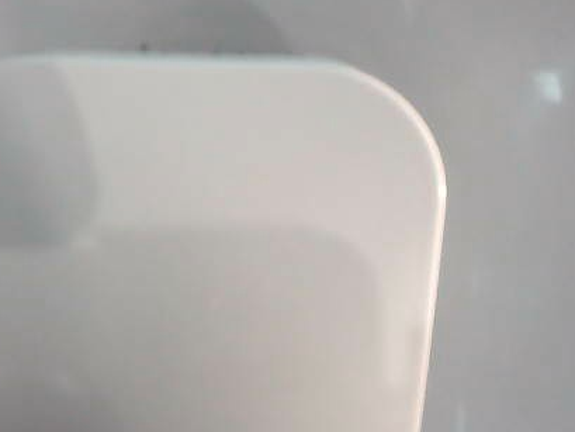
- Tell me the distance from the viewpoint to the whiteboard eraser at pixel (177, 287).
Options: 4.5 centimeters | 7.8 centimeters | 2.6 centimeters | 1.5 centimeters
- 7.8 centimeters
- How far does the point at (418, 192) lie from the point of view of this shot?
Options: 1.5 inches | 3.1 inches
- 3.1 inches
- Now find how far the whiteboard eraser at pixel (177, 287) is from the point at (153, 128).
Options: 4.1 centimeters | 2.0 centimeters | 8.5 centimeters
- 2.0 centimeters
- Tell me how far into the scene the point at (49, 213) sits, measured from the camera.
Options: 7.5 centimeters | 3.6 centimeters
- 7.5 centimeters
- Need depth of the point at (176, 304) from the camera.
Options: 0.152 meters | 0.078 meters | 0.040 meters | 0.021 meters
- 0.078 meters
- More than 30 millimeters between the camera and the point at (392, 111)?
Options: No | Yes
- Yes
